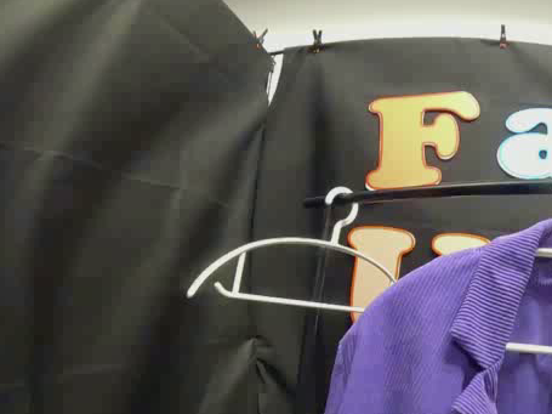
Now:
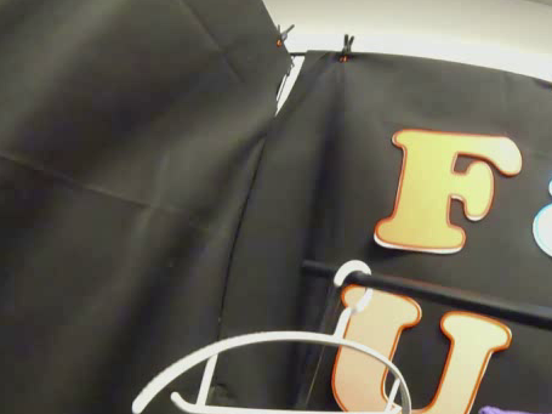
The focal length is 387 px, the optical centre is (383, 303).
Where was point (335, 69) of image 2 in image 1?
[311, 59]
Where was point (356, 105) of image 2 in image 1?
[334, 85]
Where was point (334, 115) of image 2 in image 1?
[318, 97]
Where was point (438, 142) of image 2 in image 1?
[407, 104]
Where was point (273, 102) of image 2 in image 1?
[265, 95]
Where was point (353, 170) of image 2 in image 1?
[341, 138]
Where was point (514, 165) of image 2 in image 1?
[474, 111]
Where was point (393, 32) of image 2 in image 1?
[353, 20]
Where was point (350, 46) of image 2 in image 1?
[319, 39]
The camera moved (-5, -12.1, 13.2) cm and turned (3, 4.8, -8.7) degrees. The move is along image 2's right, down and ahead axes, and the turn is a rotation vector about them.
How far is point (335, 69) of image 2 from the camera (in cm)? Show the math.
Same point in image 1: (311, 59)
Lens distortion: too large to triangulate
Depth ~ 83.6 cm
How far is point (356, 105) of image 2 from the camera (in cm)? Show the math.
Same point in image 1: (334, 85)
Lens distortion: too large to triangulate
Depth ~ 80.6 cm
